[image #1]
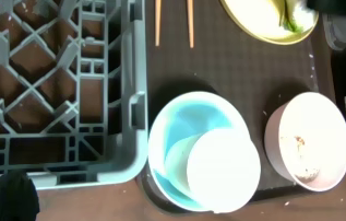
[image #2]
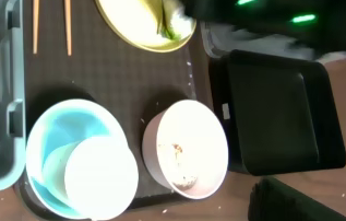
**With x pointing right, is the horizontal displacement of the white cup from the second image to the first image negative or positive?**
positive

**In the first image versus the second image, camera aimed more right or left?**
left

